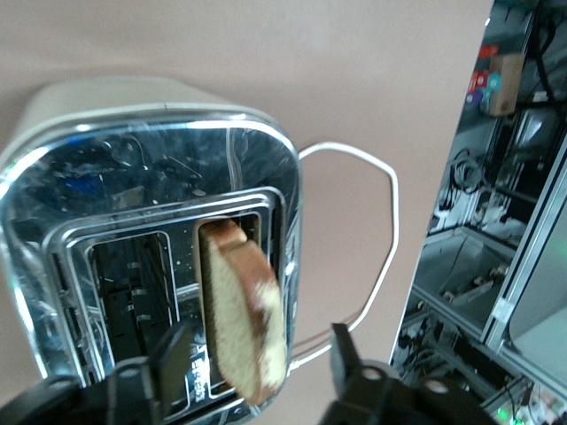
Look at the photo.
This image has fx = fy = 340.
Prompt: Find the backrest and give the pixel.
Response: No backrest in view.

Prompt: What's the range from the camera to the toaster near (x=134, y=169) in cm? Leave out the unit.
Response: 15

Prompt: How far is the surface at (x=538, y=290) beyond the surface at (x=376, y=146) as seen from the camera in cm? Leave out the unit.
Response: 66

